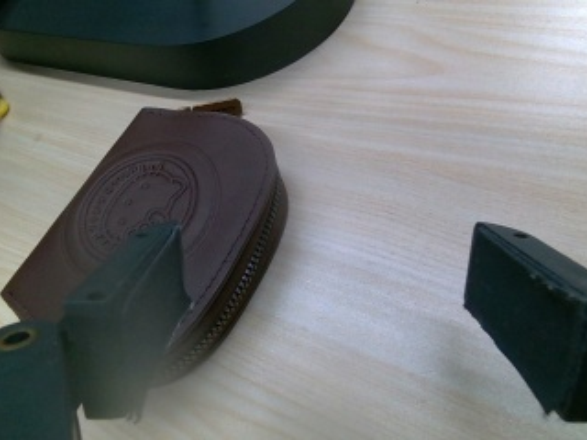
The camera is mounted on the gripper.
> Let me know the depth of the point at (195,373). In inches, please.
5.7 in
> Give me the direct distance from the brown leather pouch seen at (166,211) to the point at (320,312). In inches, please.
2.7 in
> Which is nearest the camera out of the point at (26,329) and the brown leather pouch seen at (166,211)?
the point at (26,329)
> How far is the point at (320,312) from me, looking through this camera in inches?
5.7 in
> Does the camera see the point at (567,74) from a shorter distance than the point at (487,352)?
no
